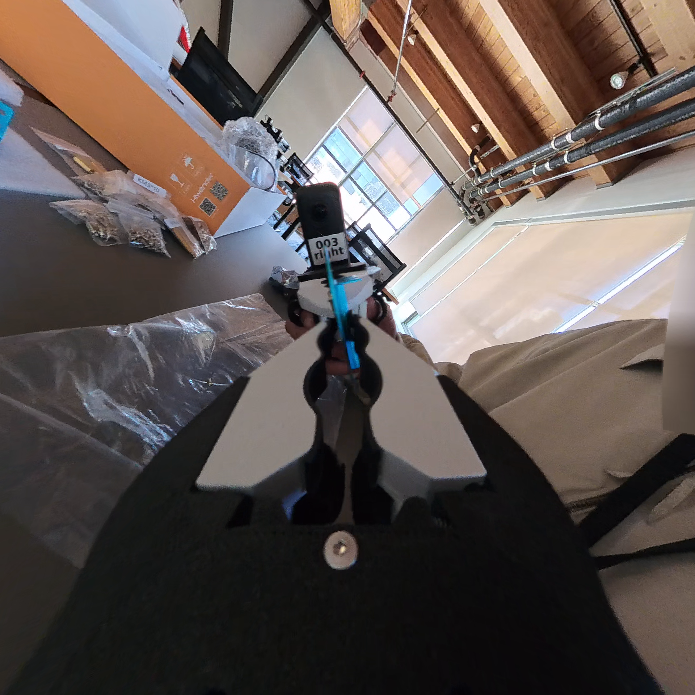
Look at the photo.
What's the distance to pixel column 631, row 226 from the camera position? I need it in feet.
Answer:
8.5 feet
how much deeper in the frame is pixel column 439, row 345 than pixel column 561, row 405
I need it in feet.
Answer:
11.5 feet
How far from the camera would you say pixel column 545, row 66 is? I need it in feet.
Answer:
9.1 feet
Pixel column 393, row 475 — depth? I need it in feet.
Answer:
0.2 feet
